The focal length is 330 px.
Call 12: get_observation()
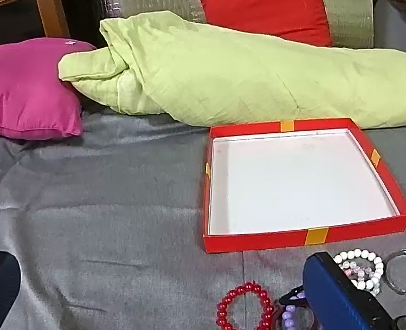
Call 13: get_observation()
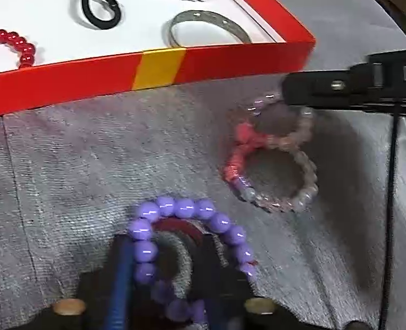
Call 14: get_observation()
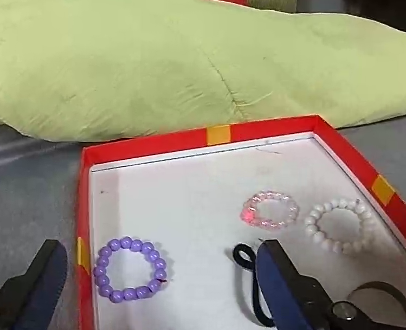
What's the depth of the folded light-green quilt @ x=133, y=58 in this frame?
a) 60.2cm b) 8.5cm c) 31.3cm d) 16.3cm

c

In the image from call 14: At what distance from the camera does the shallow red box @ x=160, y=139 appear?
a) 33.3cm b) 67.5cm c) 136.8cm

a

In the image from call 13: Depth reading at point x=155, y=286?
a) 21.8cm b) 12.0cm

b

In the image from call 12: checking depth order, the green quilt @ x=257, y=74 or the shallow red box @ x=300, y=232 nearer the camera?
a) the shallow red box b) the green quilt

a

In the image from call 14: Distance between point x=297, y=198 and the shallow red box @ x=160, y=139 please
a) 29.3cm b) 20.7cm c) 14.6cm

c

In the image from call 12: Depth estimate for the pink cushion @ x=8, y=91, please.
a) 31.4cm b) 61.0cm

b

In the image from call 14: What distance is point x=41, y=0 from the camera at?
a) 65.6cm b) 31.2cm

b

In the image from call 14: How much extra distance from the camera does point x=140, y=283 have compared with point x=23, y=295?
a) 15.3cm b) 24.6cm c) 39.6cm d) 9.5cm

a

